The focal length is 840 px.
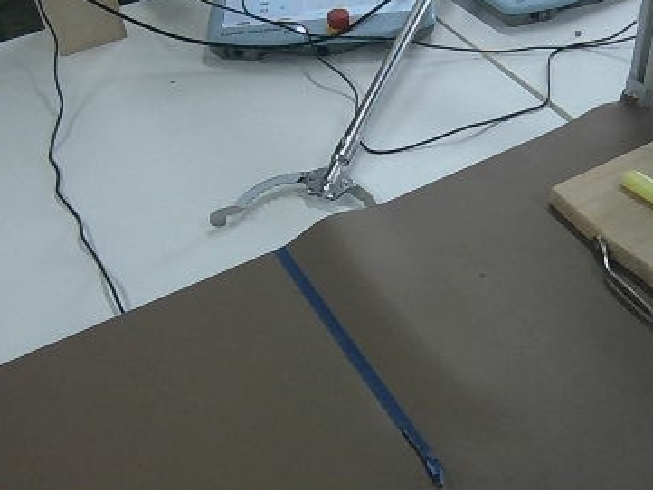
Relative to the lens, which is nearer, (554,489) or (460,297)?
(554,489)

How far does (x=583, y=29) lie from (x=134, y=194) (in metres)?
0.605

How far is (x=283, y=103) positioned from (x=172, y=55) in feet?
0.658

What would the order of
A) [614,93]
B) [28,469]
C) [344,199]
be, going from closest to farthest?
[28,469], [344,199], [614,93]

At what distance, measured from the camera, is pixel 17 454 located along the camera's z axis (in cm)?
56.9

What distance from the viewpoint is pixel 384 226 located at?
0.690 metres

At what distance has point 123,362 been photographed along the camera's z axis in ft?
2.023

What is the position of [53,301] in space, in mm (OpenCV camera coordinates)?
(-259, 53, 823)

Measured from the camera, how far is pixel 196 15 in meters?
1.197

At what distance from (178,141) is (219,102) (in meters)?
0.087

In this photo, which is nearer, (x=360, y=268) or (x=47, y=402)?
(x=47, y=402)

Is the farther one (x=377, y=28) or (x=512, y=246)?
(x=377, y=28)

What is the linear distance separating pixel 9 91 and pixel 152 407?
2.182 ft

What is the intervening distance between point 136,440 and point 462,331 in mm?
236

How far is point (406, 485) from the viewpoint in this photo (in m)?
0.521

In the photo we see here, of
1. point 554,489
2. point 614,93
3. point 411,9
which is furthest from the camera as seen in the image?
point 411,9

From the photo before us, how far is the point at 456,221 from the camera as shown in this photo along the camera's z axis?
0.687m

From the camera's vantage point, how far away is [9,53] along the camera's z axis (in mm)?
1171

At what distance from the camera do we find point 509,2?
109.3cm

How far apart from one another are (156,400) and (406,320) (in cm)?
18.4

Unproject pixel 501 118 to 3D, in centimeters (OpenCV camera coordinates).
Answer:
(20.2, -14.6, 96.0)

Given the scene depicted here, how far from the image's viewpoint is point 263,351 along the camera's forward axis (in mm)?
610

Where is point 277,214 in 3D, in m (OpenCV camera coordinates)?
(-0.050, -0.032, 0.876)
